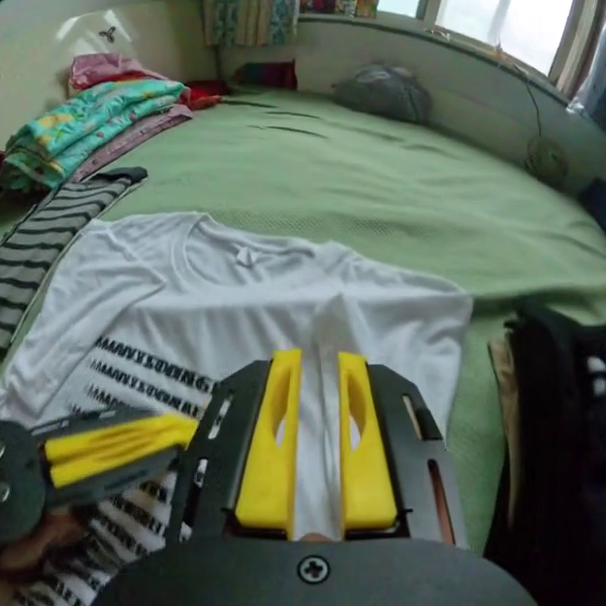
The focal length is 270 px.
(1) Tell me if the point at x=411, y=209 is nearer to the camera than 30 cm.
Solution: no
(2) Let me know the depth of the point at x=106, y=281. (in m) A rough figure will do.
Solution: Close to 0.30 m.
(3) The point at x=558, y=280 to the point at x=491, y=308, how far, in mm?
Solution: Around 209 mm.
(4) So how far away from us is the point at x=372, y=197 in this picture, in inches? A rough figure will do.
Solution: Its depth is about 18 in.
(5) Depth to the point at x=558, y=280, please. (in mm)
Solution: Approximately 341 mm.
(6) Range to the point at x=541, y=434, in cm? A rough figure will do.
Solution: The camera is 14 cm from the point at x=541, y=434.
